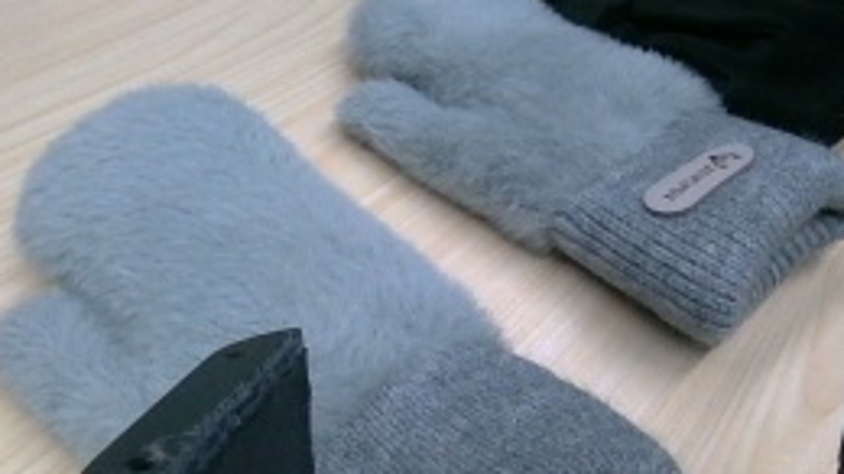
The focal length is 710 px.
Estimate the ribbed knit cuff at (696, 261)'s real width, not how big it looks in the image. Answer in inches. 2.8 inches
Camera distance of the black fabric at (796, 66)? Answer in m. 0.285 metres
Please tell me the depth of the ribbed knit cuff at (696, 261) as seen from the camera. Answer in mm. 184 millimetres
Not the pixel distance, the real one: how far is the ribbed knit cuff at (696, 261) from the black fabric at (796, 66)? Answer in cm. 15.0 centimetres
